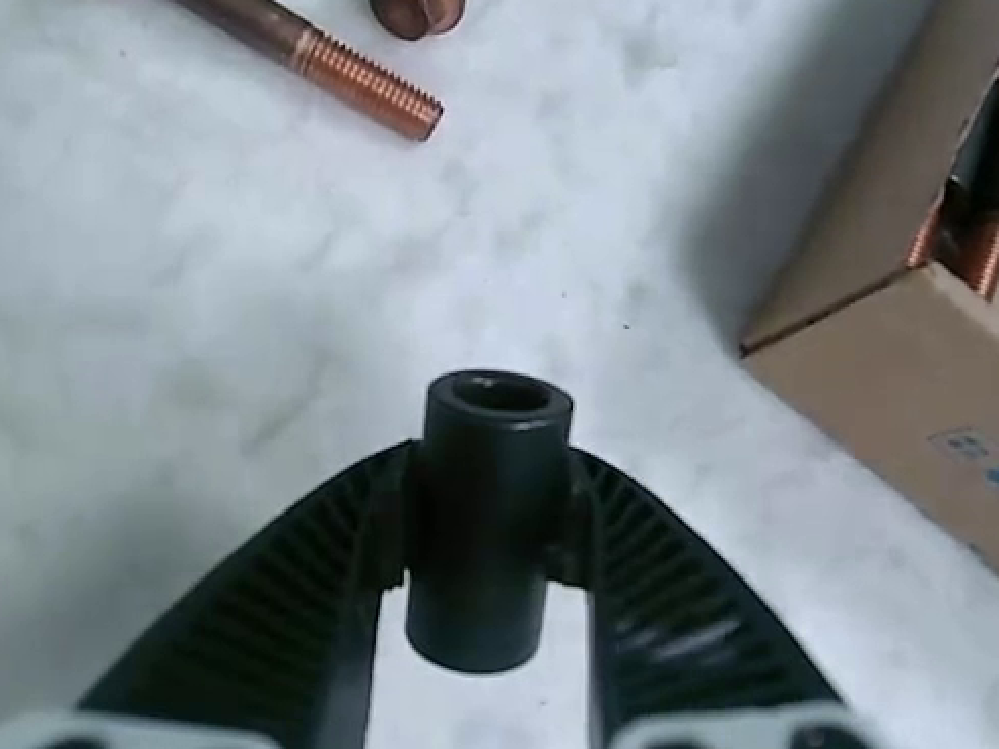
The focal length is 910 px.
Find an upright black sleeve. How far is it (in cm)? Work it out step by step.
Location: (488, 431)
Endpoints: (465, 672), (503, 372)
Apparent size = sqrt((503 - 465)^2 + (672 - 372)^2) = 302 px
Physical size ≈ 4.0 cm
Depth = focal length * physical size / apparent size = 910 * 4.0 / 302 = 12.1 cm
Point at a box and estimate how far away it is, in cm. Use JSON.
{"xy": [904, 370], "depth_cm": 15.7}
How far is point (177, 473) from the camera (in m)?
0.145
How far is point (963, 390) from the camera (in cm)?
15.3
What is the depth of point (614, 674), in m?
0.087
